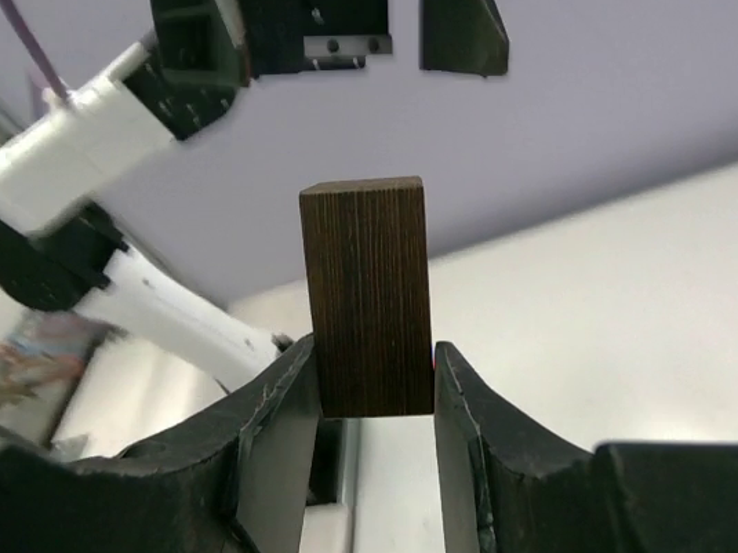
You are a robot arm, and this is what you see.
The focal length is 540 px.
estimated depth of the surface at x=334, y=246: 5.1 in
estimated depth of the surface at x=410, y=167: 30.2 in
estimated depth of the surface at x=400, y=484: 23.5 in
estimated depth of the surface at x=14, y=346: 83.3 in
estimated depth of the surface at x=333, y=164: 30.4 in
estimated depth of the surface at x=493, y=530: 2.1 in
